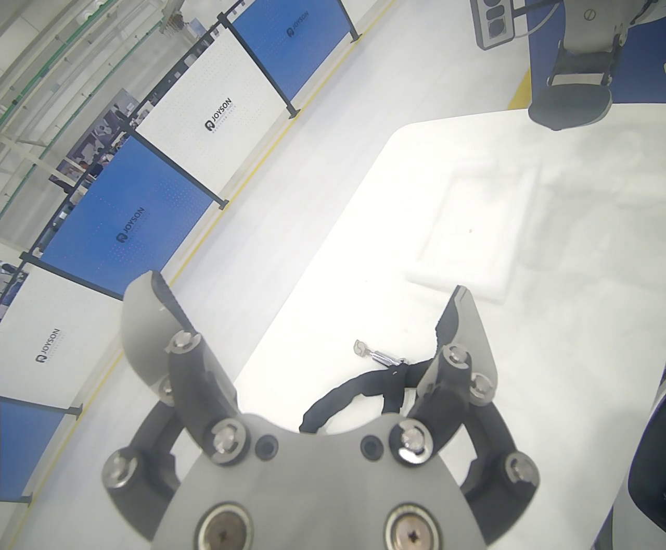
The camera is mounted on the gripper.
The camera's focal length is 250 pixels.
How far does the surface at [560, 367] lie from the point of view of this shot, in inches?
11.2in.
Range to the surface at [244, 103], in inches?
Approximately 106.1in.
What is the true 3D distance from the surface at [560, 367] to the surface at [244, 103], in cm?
approx 335.4cm
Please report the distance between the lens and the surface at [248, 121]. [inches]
110.2in, roughly.
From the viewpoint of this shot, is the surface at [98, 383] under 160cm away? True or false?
false
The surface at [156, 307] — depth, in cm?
Estimated at 8.8cm.
